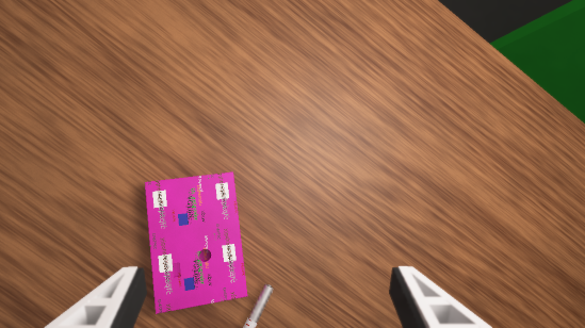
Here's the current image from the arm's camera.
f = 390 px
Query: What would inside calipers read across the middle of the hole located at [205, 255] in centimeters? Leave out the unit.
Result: 1.1
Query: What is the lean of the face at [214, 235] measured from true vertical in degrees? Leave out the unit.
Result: 90
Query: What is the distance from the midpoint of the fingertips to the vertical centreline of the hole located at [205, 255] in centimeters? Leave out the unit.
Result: 2.7
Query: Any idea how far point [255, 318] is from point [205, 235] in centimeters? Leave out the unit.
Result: 9.2
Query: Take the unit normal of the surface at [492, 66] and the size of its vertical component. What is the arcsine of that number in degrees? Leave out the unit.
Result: 90
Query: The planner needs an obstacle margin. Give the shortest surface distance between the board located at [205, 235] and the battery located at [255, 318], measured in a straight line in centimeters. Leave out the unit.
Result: 1.3
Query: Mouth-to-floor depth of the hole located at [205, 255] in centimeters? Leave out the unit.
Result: 1.0
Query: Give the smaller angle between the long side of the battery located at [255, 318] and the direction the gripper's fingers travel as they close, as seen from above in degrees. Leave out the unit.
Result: 62
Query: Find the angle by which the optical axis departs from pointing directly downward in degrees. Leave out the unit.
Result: 16
